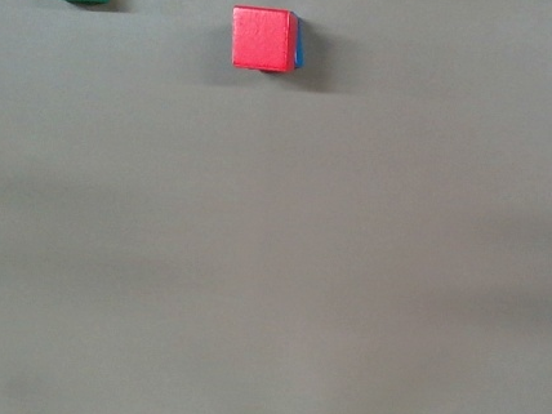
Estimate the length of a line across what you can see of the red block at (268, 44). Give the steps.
Real size ≈ 5.2 cm
Edge pixels: (268, 8), (268, 71)
Size in the image = 71 - 8 = 63 px
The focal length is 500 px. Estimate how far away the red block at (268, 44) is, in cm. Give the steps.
Depth = focal length * real size / size in the image = 500 * 5.2 / 63 = 41.3 cm
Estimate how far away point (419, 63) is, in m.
0.522
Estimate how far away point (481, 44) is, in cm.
51.2
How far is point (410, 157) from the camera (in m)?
0.556
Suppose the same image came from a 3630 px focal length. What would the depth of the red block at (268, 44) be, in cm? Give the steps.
Depth = focal length * real size / size in the image = 3630 * 5.2 / 63 = 299.6 cm
